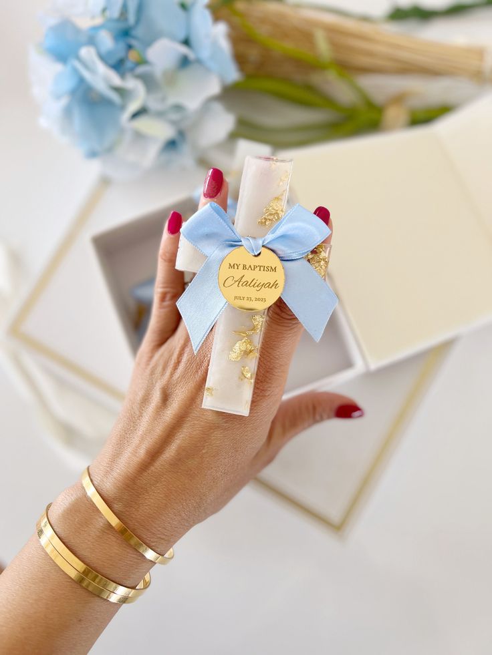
Operator: What does the light blue satin bow located at <281, 244> measure across? [millimetres]
Robot: 59 millimeters
Operator: From end to end, how long is the gold bangle bracelet located at <85, 570>? [millimetres]
Robot: 61 millimeters
Operator: What's the actual width across the gold circular tag located at <251, 279>? [millimetres]
Robot: 30 millimeters
